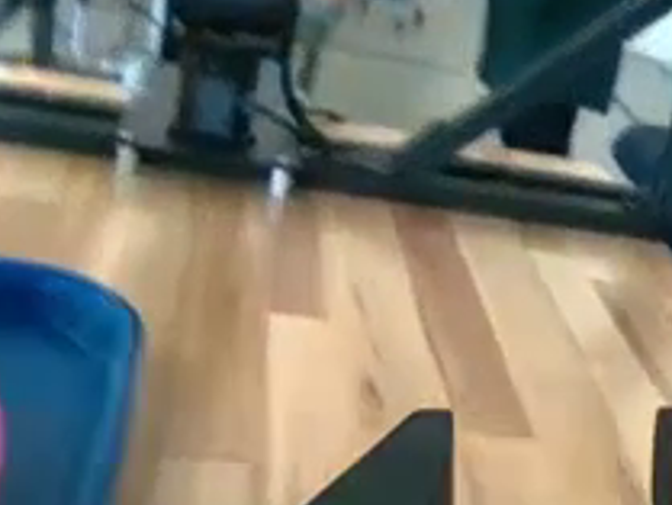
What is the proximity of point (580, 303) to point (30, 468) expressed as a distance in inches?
14.90

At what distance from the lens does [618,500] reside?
0.474 m

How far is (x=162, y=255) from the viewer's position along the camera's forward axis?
2.085 ft

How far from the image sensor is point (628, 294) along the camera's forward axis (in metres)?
0.709

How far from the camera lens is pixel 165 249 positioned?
0.646m

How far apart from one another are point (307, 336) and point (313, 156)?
0.238 m

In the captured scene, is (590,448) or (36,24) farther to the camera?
(36,24)

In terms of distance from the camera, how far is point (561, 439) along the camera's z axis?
1.694ft

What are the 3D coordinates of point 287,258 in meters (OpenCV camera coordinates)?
(-0.028, 0.004, 0.662)

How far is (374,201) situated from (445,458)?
2.281ft

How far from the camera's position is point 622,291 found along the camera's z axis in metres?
0.712

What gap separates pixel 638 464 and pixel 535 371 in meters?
0.092

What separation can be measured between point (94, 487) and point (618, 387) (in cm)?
31.1

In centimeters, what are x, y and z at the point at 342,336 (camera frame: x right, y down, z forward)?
(0.5, 4.6, 57.8)

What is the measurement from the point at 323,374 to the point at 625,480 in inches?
6.32

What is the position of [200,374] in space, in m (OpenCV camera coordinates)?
(-0.064, 0.060, 0.518)

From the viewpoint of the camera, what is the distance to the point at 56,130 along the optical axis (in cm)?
75.7

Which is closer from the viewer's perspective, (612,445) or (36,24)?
(612,445)

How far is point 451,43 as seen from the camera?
3.638m

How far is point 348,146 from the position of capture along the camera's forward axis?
2.683 feet
